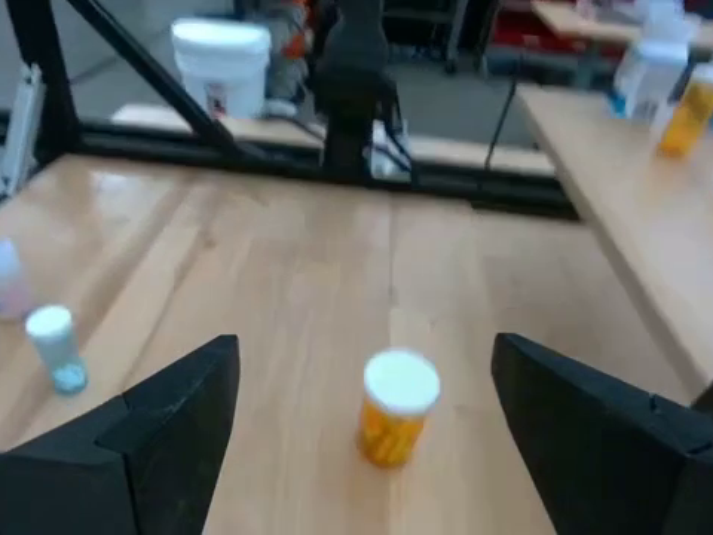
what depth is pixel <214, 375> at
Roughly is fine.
It's about 84mm away.
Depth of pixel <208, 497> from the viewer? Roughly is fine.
It's roughly 84mm from the lens.
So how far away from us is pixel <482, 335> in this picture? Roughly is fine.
The depth is 420mm.
